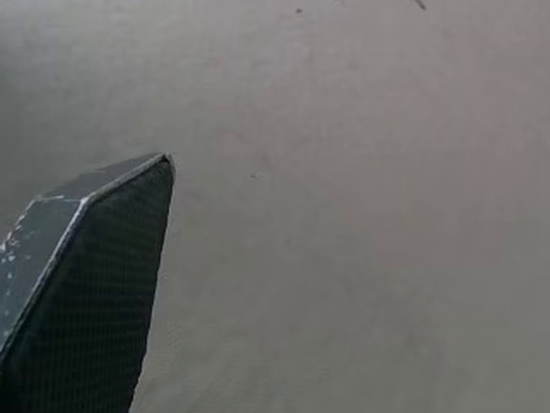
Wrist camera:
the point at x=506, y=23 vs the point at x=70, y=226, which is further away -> Given the point at x=506, y=23 and the point at x=70, y=226, the farther one from the lens is the point at x=506, y=23.
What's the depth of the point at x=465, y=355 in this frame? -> The point at x=465, y=355 lies at roughly 6.2 inches from the camera.
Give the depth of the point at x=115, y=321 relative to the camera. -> The image puts the point at x=115, y=321 at a depth of 3.2 inches.
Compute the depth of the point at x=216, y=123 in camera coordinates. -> Seen from the camera, the point at x=216, y=123 lies at a depth of 7.0 inches.
